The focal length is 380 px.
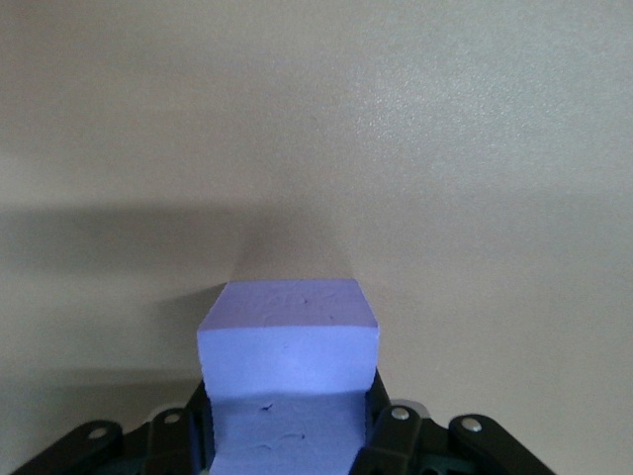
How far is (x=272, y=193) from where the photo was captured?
0.556 ft

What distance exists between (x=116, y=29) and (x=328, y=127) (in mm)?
96

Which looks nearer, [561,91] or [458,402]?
[561,91]

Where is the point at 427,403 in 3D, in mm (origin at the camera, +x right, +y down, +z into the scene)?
(56, 84, 195)

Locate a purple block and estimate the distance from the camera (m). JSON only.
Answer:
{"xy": [288, 362], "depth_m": 0.121}

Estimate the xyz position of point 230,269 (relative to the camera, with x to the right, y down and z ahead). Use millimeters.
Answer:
(-40, 14, 174)

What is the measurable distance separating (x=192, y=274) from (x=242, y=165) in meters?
0.054

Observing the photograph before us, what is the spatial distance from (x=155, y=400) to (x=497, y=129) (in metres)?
0.205

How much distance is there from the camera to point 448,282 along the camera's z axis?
18.3cm

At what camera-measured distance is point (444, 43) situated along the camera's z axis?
0.535ft

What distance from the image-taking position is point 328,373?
0.402 feet

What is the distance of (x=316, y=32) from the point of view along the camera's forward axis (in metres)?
0.160

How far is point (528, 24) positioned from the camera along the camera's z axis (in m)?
0.164

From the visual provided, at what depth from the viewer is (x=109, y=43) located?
156 mm

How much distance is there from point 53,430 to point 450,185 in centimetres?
22.5

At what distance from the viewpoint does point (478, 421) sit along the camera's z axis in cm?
10.6

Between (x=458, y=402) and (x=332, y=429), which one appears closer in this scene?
(x=332, y=429)

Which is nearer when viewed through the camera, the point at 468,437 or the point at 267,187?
the point at 468,437
